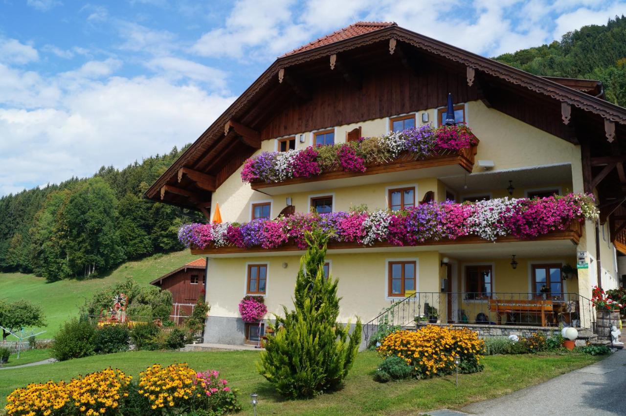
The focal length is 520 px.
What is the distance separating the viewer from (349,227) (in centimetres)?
1859

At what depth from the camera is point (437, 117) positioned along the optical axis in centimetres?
1942

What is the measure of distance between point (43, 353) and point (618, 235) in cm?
2970

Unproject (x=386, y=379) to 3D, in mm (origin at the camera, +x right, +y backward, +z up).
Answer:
(1607, -11539, -3774)

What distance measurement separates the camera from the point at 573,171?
54.2 ft

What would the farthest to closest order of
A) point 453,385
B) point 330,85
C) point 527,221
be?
point 330,85, point 527,221, point 453,385

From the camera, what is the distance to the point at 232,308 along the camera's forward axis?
913 inches

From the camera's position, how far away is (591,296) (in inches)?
629

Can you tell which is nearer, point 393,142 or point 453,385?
point 453,385

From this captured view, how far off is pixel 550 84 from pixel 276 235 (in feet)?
35.5

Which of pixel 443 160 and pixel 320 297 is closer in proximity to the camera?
pixel 320 297

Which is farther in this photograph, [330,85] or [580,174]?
[330,85]

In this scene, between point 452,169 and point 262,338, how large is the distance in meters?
9.13

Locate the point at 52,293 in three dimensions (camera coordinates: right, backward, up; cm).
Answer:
(-3535, -7125, -1162)

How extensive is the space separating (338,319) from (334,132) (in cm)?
762

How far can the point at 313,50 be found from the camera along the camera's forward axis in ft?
66.9

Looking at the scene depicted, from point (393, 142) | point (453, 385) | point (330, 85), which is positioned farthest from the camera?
point (330, 85)

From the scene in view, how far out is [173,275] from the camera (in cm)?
3953

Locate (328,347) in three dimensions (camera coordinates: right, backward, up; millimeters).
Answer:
(314, -10688, -2838)

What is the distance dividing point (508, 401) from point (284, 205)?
563 inches

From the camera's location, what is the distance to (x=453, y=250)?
18.3 metres

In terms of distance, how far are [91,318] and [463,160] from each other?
2423 centimetres

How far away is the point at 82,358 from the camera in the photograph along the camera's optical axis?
21188 millimetres
